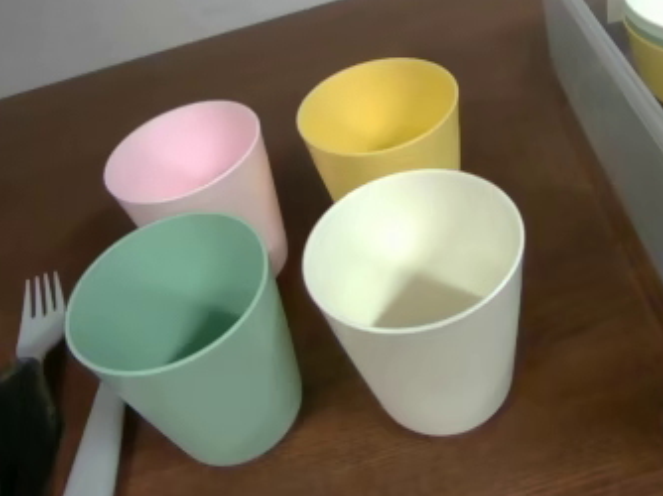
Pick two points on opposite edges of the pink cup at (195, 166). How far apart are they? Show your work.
True span ~ 8.1 cm
Edges: (121, 140), (274, 194)
Span in pixels = sqrt((274 - 121)**2 + (194 - 140)**2) = 162 px
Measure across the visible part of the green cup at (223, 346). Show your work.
True span ~ 10.0 cm
Edges: (112, 248), (296, 411)
Span in pixels = sqrt((296 - 112)**2 + (411 - 248)**2) = 246 px
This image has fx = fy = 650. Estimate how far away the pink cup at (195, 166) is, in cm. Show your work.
Distance = focal length * true span / span in pixels = 650 * 8.1 / 162 = 32.5 cm
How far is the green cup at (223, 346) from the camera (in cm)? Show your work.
Distance = focal length * true span / span in pixels = 650 * 10.0 / 246 = 26.4 cm
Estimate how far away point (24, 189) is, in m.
0.473
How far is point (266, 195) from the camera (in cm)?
31.5
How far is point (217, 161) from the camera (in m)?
0.342
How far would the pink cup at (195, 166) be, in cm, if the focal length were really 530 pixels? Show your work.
Distance = focal length * true span / span in pixels = 530 * 8.1 / 162 = 26.5 cm
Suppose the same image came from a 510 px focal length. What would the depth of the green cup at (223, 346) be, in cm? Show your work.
Distance = focal length * true span / span in pixels = 510 * 10.0 / 246 = 20.7 cm
